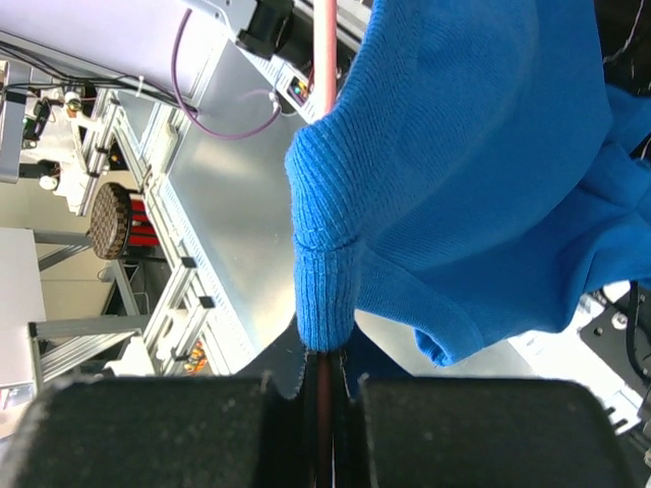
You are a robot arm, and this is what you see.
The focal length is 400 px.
[request] Could you work out the distance between the surface at (350, 165) and the surface at (309, 182)?
[reply] 1.1 cm.
[request] What is the distance between the camera and the surface at (635, 397)?
[reply] 31.6 cm.
[request] Estimate the distance from the camera to the surface at (52, 306).
[reply] 289.2 cm.
[request] For this image, is the surface at (22, 296) less than 500 cm away from the camera? Yes or no?
[reply] Yes.
